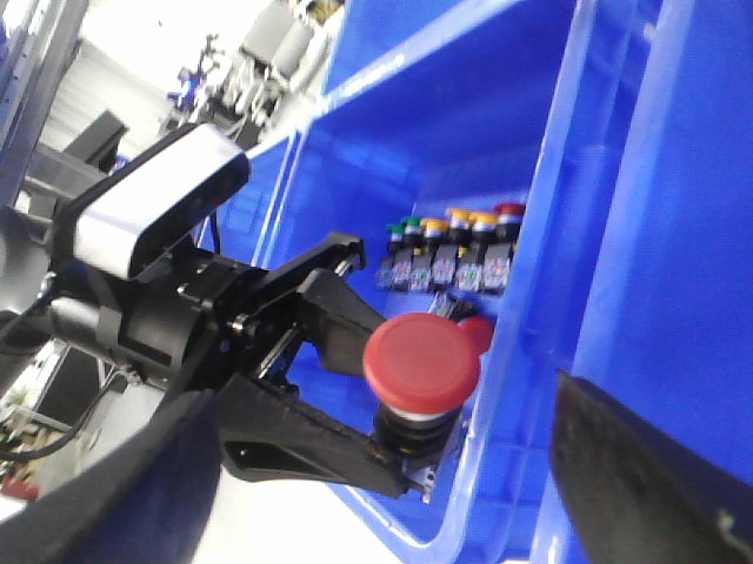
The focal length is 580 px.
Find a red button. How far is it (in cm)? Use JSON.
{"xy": [421, 367], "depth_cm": 18.6}
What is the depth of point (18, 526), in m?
0.07
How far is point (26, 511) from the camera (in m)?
0.07
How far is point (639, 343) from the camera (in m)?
0.21
